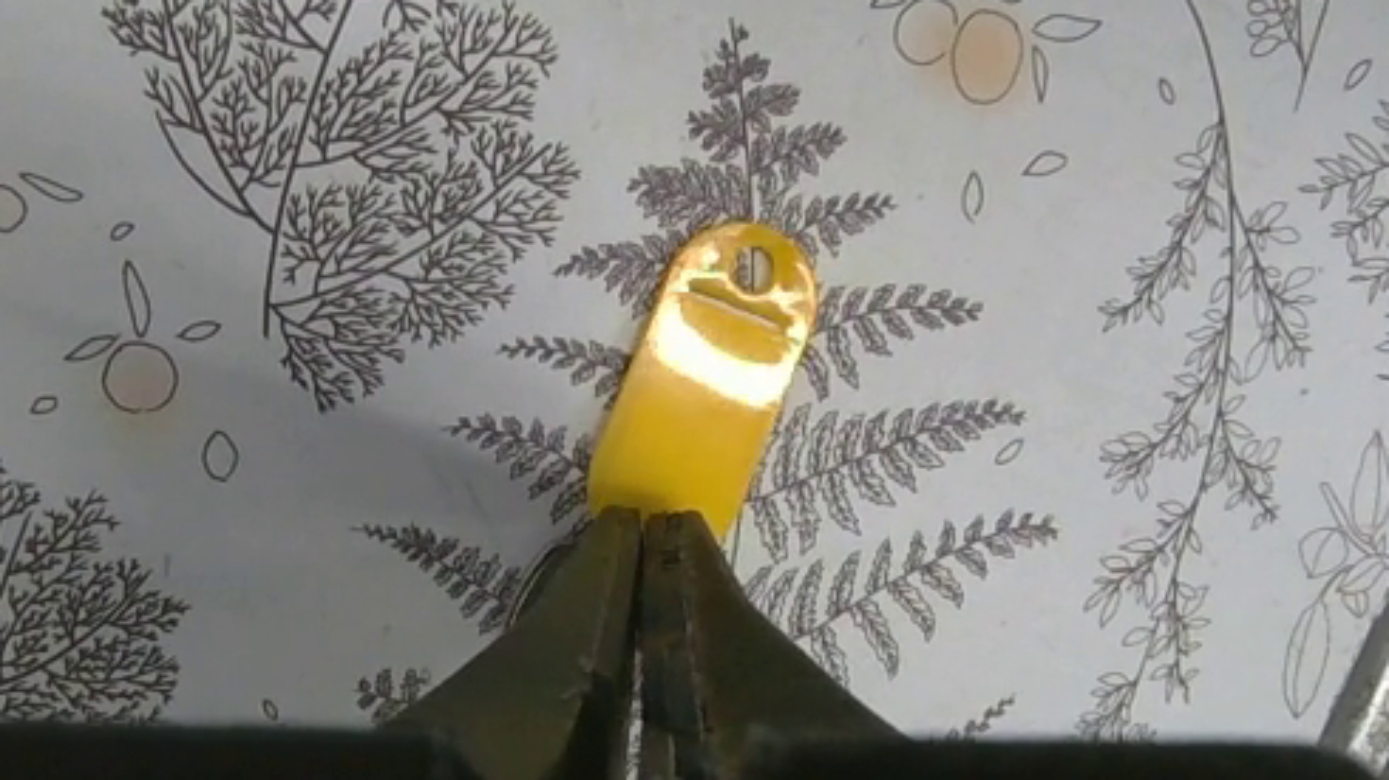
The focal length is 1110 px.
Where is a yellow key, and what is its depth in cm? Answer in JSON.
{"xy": [687, 432], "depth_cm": 15.1}
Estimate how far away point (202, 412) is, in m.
0.141
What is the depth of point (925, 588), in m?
0.167
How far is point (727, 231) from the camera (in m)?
0.150
